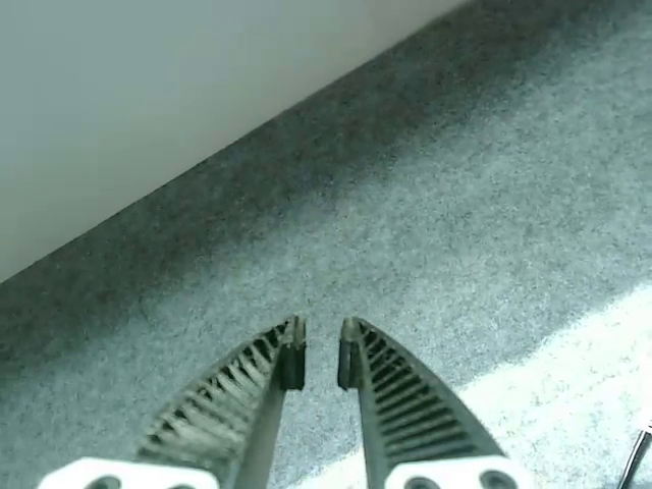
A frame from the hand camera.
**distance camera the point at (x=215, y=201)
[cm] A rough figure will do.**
Around 40 cm.

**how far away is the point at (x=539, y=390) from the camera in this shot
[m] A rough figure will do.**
Around 0.29 m.

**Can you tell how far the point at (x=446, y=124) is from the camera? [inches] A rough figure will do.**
Around 15 in.

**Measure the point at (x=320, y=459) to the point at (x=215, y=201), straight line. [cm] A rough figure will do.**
Around 22 cm.

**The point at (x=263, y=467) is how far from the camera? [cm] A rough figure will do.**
Around 10 cm.

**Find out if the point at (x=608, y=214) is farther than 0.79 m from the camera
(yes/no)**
No.

